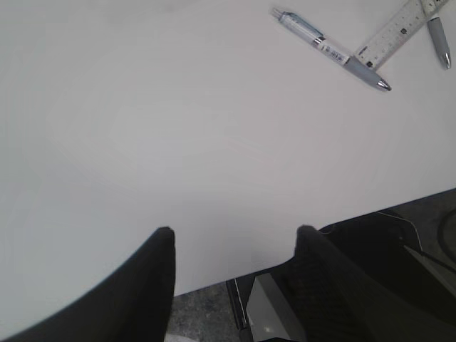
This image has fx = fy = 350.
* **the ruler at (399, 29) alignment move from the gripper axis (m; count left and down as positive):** (-0.177, -0.067)
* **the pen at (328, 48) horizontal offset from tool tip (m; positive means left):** -0.099
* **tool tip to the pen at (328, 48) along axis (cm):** 28.2
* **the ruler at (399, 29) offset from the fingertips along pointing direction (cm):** 30.1
